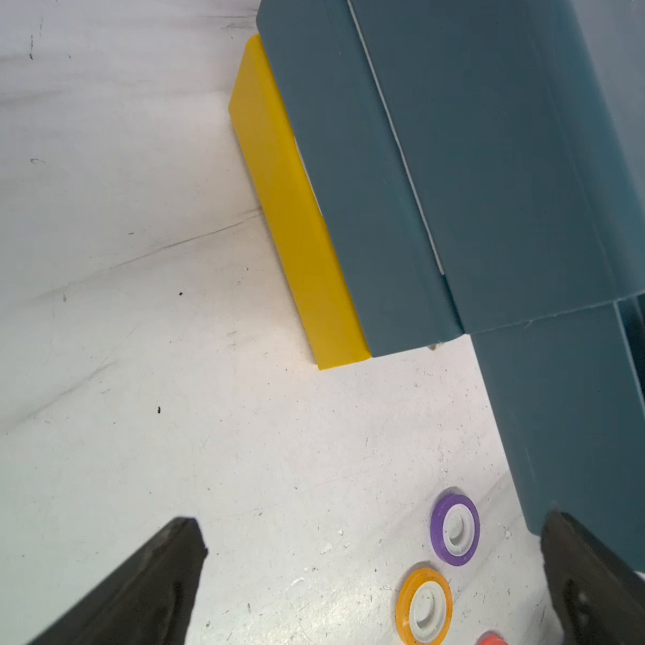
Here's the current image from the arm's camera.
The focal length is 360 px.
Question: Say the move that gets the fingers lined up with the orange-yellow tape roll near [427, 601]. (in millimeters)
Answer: 60 mm right, then 248 mm down

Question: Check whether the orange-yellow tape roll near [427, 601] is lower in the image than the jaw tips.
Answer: yes

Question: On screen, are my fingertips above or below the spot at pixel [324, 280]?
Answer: below

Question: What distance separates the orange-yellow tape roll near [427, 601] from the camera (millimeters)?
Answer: 306 mm

